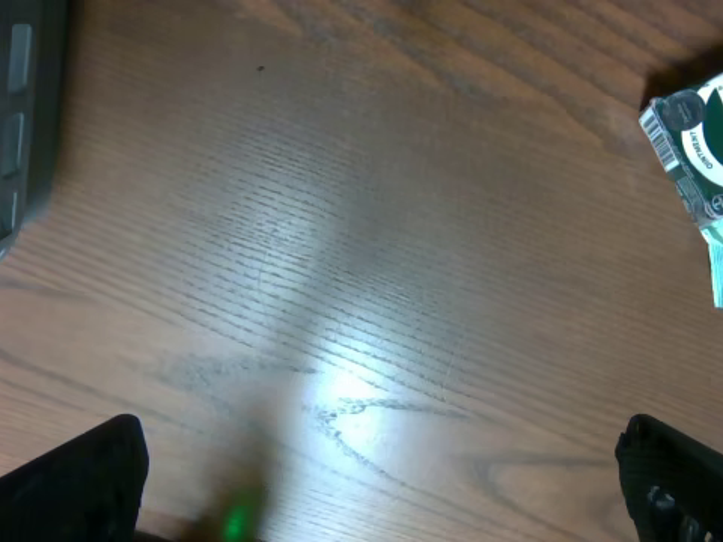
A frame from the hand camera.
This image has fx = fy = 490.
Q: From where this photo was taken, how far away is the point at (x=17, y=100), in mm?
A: 211 millimeters
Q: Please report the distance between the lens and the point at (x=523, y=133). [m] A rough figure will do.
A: 0.25 meters
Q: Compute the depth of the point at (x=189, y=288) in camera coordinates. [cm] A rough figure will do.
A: 30 centimeters
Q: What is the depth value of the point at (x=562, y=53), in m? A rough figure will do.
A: 0.24 meters
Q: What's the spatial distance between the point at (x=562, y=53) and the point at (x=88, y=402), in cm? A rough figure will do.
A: 36 centimeters
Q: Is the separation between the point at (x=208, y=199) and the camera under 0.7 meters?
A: yep
